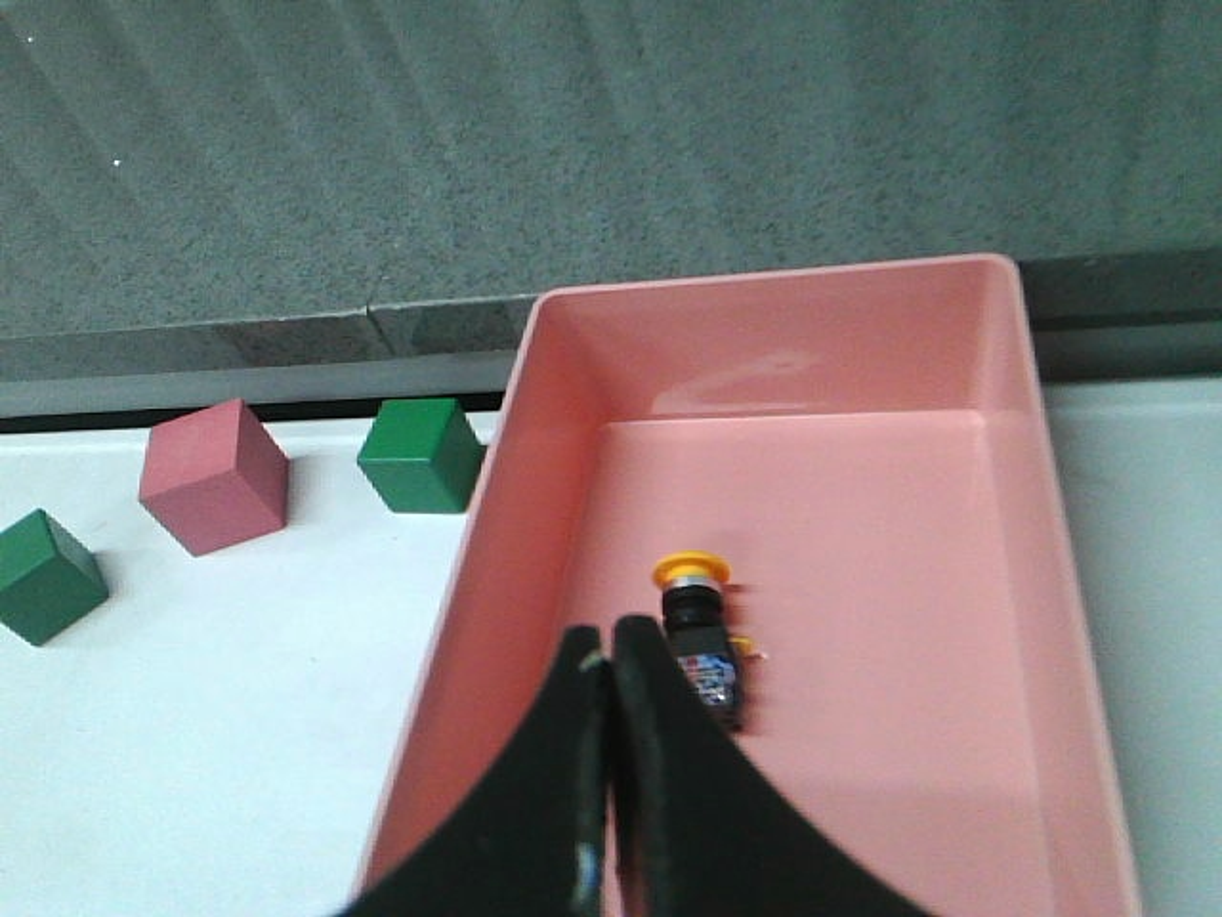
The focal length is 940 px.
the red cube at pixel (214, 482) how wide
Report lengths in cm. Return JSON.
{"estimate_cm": 8.8}
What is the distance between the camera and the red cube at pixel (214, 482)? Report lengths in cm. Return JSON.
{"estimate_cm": 53.7}
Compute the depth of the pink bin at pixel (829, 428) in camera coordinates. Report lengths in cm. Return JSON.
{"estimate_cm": 52.1}
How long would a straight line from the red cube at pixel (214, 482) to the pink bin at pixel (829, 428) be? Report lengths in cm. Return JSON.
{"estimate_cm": 34.8}
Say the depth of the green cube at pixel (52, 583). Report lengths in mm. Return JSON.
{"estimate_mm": 544}
